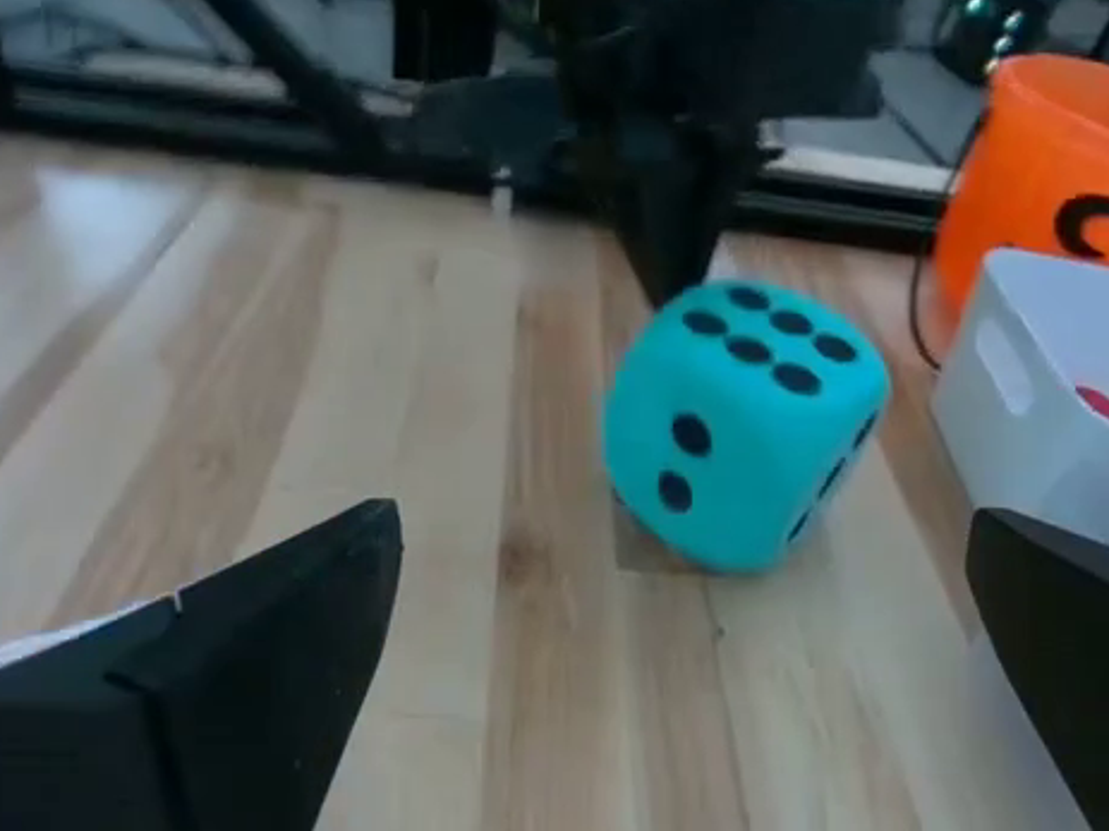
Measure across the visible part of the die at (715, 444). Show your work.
True size ≈ 10.4 cm
Edges: (656, 534), (813, 299)
Size in the image = √((813 − 656)² + (534 − 299)²) = 283 px
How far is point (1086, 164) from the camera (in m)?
0.376
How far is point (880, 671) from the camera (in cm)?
27.4
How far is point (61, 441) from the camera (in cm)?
28.6
